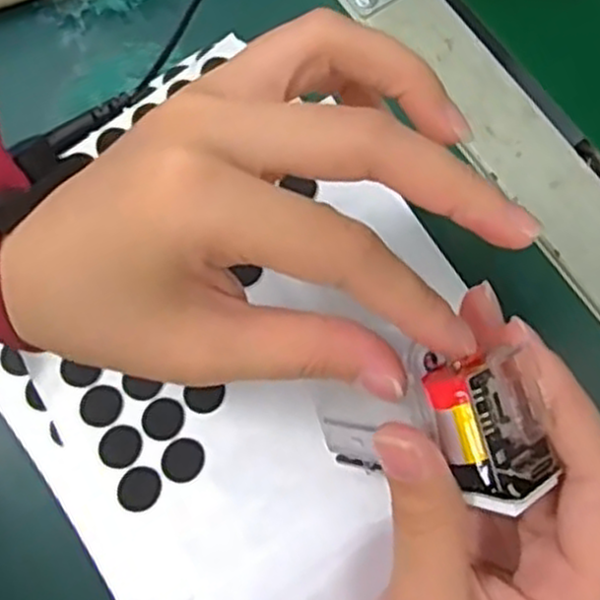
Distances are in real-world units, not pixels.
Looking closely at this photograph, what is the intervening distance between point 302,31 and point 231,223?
0.051 metres

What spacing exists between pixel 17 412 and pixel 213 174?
0.171 meters

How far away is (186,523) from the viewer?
10.83 inches

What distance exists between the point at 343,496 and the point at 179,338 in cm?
10.8

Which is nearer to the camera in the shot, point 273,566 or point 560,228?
point 273,566

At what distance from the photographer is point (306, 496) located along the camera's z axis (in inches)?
10.62

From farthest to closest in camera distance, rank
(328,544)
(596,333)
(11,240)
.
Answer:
(596,333) → (328,544) → (11,240)

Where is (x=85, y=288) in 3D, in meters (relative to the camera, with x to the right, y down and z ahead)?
(-0.051, -0.004, 0.192)

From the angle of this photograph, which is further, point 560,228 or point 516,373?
point 560,228

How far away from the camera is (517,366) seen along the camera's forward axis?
18.7 cm

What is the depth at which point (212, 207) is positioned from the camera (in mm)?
162

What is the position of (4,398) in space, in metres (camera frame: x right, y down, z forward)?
(-0.106, 0.034, 0.297)

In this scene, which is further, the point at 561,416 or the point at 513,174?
the point at 513,174

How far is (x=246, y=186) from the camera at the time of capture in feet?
0.537

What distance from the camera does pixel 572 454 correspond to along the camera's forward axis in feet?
0.604

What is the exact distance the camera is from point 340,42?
0.567ft

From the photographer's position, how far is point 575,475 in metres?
0.184

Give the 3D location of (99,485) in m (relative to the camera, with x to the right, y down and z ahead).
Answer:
(-0.068, 0.063, 0.284)

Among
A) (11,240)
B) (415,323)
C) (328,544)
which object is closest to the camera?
(415,323)

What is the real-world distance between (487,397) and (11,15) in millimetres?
296

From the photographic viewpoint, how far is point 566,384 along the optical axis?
0.185 meters

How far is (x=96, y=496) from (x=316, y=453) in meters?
0.078

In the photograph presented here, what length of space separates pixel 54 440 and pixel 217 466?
0.061m
